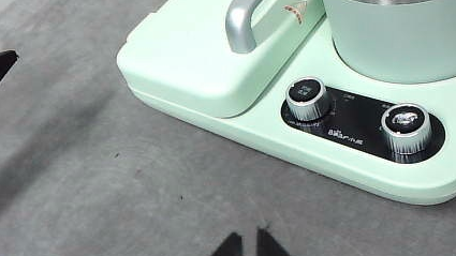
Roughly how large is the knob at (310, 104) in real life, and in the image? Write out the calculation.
True size ~ 3.6 cm
Opposite edges: (298, 81), (317, 118)
Apparent size = sqrt((317 - 298)**2 + (118 - 81)**2) = 42 px
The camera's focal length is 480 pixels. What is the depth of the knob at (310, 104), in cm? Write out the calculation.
Depth = focal length * true size / apparent size = 480 * 3.6 / 42 = 41.1 cm
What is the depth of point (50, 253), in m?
0.466
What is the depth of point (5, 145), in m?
0.601
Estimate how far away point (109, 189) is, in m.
0.497
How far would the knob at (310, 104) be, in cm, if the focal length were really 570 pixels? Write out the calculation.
Depth = focal length * true size / apparent size = 570 * 3.6 / 42 = 48.9 cm
